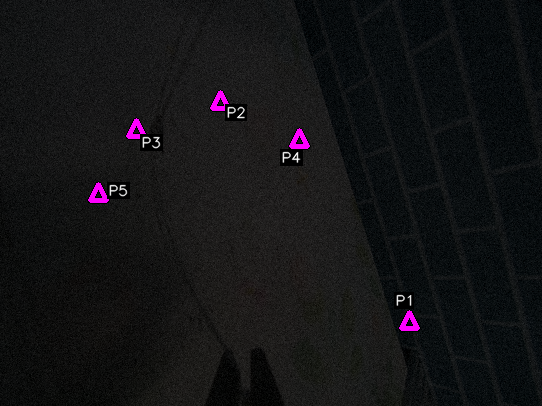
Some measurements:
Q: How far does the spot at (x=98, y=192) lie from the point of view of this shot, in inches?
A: 3.9
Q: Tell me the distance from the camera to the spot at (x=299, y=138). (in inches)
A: 9.9
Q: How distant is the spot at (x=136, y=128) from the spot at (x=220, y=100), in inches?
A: 2.8
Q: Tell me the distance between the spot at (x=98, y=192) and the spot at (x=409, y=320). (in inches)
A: 18.4
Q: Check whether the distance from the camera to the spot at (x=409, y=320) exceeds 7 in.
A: yes
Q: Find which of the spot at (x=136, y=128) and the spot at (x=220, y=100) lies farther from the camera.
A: spot at (x=220, y=100)
